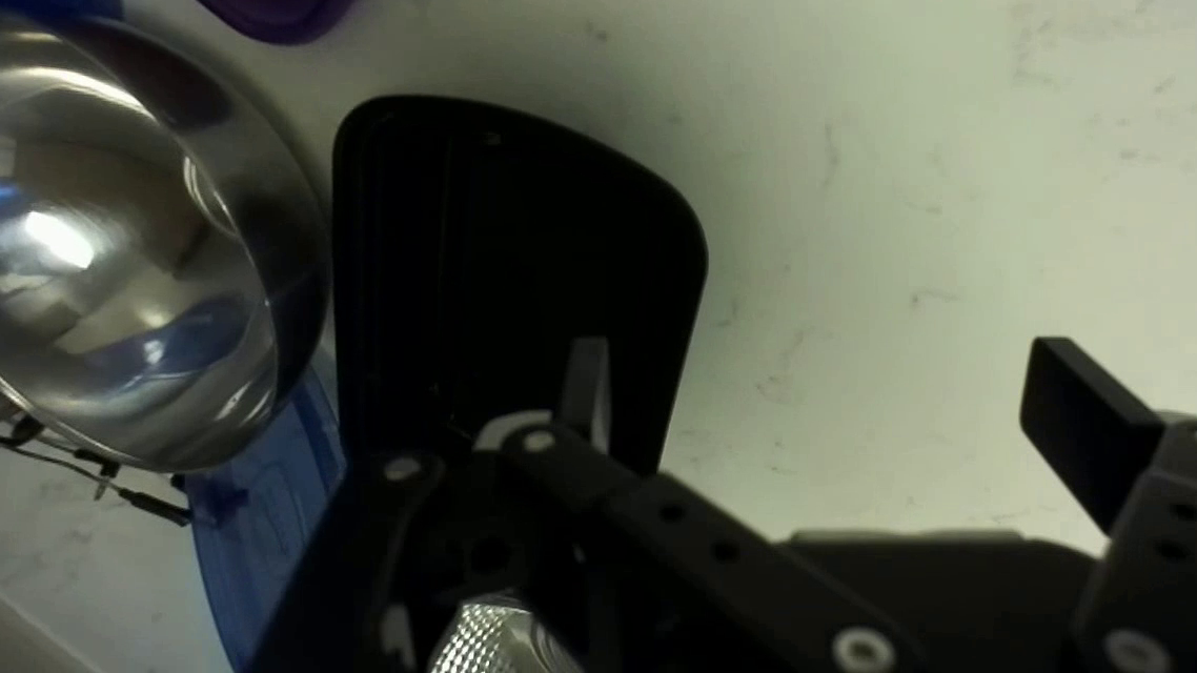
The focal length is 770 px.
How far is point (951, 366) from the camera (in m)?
0.313
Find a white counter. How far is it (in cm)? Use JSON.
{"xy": [893, 180], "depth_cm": 28.8}
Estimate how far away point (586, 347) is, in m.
0.150
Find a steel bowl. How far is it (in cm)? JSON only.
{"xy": [148, 253], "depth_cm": 35.3}
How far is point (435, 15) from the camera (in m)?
0.316
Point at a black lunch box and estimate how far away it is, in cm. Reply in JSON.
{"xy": [516, 253], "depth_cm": 34.7}
